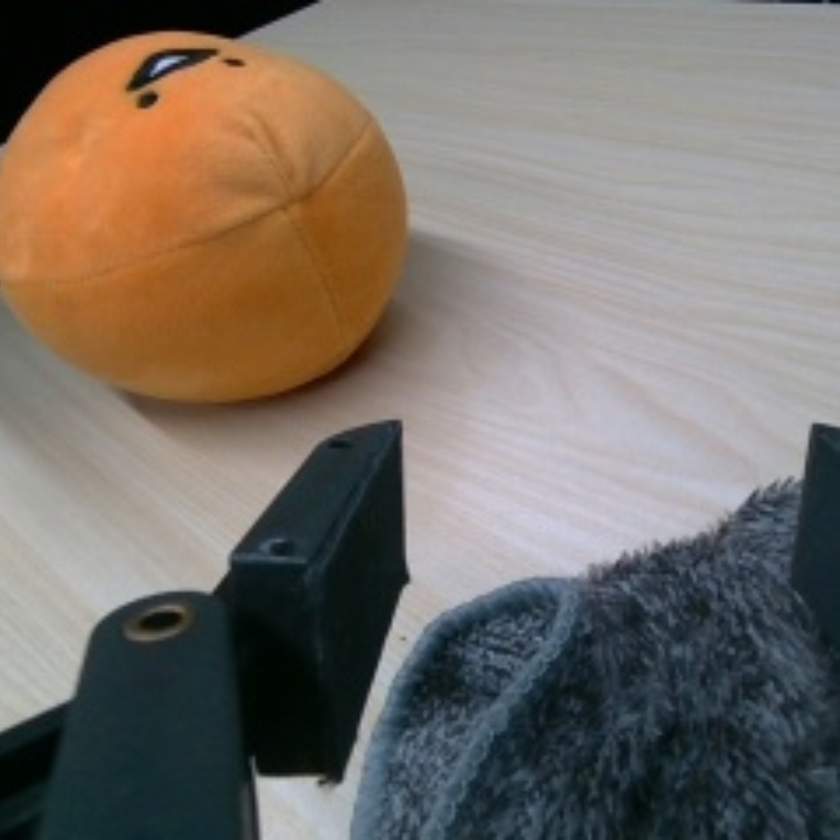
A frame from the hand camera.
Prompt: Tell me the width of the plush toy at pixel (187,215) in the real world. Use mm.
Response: around 117 millimetres

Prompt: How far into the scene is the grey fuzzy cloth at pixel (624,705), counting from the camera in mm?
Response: around 131 millimetres

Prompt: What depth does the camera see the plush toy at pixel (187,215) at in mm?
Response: around 203 millimetres

